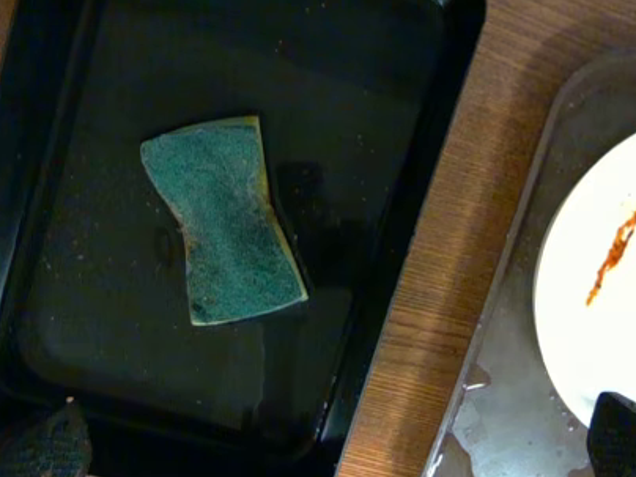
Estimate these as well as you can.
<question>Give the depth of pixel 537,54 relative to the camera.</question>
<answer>From the viewpoint of this photo, pixel 537,54 is 26.5 cm away.</answer>
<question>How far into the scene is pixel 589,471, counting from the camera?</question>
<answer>Pixel 589,471 has a depth from the camera of 29.0 cm.</answer>
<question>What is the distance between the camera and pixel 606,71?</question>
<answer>Pixel 606,71 has a depth from the camera of 26.0 cm.</answer>
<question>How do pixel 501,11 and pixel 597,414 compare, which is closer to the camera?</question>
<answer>In the comparison between pixel 501,11 and pixel 597,414, the closer to the camera is pixel 597,414.</answer>
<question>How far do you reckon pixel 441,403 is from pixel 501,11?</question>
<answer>In the real scene, pixel 441,403 and pixel 501,11 are separated by 21.4 cm, point to point.</answer>
